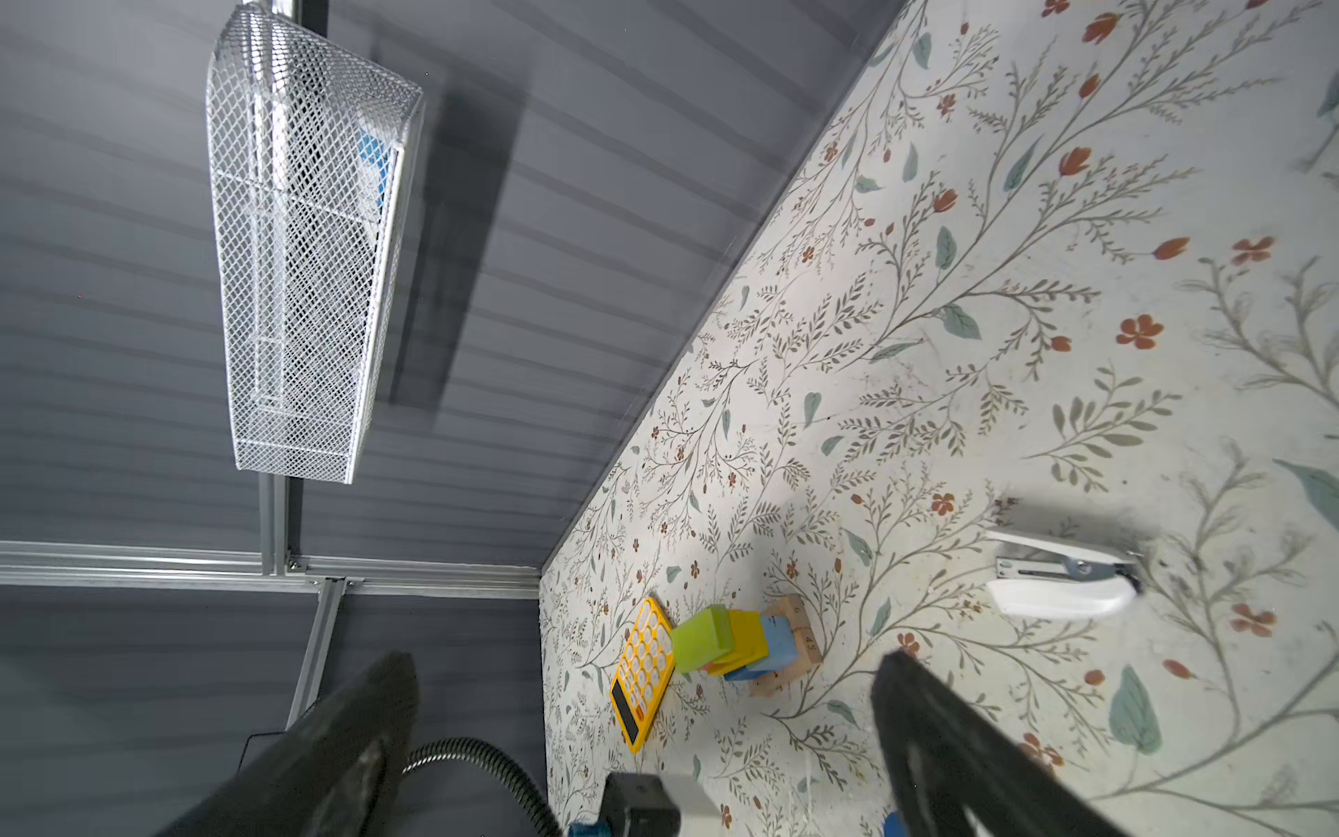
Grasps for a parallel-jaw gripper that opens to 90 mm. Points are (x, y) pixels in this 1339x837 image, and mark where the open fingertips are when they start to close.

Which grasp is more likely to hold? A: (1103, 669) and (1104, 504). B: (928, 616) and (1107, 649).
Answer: A

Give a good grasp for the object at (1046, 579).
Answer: [[1066, 515], [1070, 647]]

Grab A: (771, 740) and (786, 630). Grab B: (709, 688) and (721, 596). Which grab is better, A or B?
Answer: B

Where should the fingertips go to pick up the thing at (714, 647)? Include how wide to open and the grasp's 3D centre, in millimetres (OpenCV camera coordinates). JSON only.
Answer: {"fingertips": [[720, 594], [734, 690]], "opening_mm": 65, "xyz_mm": [64, 171, 369]}

